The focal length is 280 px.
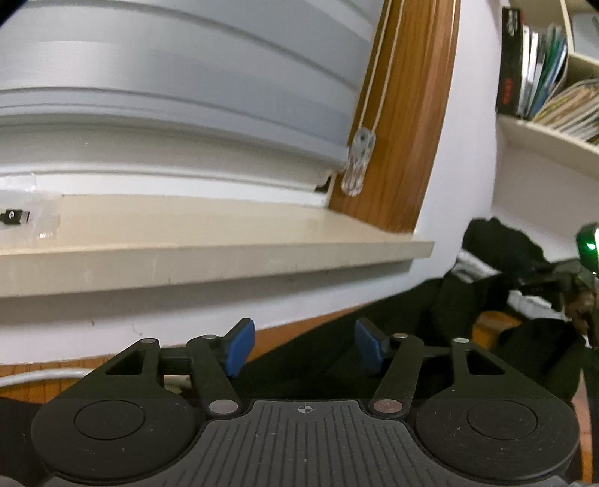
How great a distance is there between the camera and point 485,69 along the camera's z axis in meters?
0.433

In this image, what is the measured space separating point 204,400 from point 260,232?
0.558 feet

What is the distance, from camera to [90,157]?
0.185m

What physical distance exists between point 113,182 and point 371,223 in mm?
312

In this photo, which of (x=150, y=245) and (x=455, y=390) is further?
(x=150, y=245)

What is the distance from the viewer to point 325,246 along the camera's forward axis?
244mm

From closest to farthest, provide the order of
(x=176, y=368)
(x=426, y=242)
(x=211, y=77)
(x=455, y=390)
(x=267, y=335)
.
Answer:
(x=455, y=390)
(x=176, y=368)
(x=211, y=77)
(x=267, y=335)
(x=426, y=242)

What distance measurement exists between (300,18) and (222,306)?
0.324 meters

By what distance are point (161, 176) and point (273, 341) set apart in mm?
202

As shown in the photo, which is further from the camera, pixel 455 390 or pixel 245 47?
pixel 245 47

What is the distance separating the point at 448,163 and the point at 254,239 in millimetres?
425

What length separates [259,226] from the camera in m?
0.238

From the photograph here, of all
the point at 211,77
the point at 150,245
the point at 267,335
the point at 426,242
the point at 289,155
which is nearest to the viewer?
the point at 150,245

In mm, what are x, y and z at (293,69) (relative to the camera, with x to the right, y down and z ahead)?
(-14, -208, 264)

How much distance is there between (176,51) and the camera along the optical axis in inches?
7.07

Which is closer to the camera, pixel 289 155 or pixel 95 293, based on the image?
pixel 95 293

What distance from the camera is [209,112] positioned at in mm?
226

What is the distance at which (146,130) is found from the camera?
204mm

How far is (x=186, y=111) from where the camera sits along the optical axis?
21.0 cm

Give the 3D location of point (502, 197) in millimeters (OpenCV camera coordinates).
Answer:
(637, -185, 733)

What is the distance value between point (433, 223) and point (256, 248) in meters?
0.408

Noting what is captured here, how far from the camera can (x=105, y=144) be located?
0.188 meters

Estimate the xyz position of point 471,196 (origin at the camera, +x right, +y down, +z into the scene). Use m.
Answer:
(0.403, -0.142, 0.588)
